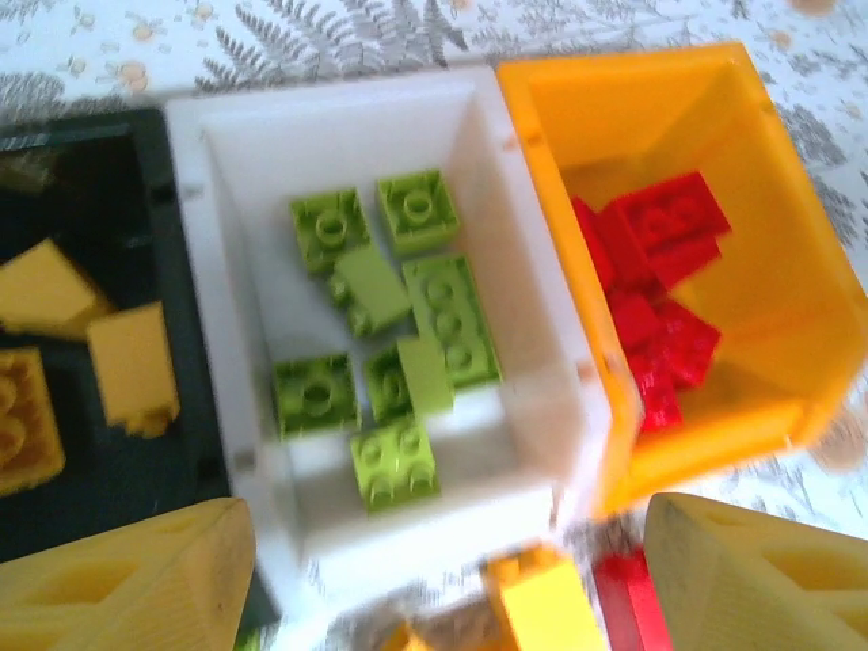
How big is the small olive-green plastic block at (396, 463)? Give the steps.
Physical span ≈ 3.1 cm
Endpoints: (356, 474), (431, 454)
Apparent span = √((431 - 356)² + (474 - 454)²) = 78 px
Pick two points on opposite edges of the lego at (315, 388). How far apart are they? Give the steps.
Physical span ≈ 2.8 cm
Endpoints: (311, 359), (321, 429)
Apparent span = √((321 - 311)² + (429 - 359)²) = 71 px
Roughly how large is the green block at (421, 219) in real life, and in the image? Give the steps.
Physical span ≈ 3.5 cm
Endpoints: (409, 176), (430, 249)
Apparent span = √((430 - 409)² + (249 - 176)²) = 76 px
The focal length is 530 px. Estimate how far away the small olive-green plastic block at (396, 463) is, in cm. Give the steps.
Distance = focal length × physical span / apparent span = 530 × 3.1 / 78 = 21.1 cm
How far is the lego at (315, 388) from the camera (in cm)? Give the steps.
Distance = focal length × physical span / apparent span = 530 × 2.8 / 71 = 20.9 cm
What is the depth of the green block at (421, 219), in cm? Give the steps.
Distance = focal length × physical span / apparent span = 530 × 3.5 / 76 = 24.4 cm
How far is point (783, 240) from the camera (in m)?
0.227
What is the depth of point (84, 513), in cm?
20.7
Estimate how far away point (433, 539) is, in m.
0.188
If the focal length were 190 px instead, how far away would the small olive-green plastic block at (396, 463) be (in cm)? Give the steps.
Distance = focal length × physical span / apparent span = 190 × 3.1 / 78 = 7.6 cm
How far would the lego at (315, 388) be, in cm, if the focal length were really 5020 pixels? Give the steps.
Distance = focal length × physical span / apparent span = 5020 × 2.8 / 71 = 198.0 cm
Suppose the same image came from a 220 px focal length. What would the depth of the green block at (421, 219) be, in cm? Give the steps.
Distance = focal length × physical span / apparent span = 220 × 3.5 / 76 = 10.1 cm
